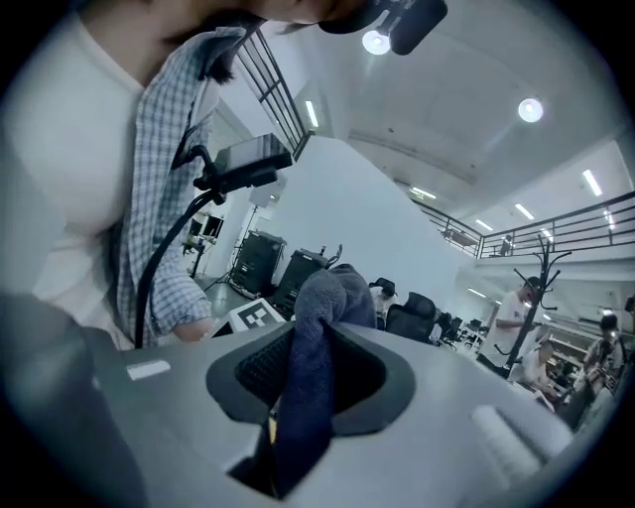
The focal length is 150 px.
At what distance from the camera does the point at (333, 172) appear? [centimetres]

Approx. 261.7 centimetres

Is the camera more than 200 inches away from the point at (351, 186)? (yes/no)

No

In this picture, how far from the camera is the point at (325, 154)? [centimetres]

Approx. 266.8 centimetres

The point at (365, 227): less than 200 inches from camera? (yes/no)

Yes

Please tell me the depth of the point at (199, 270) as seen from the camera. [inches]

Approx. 83.7 inches

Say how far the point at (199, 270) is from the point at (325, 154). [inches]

Approx. 123.6 inches

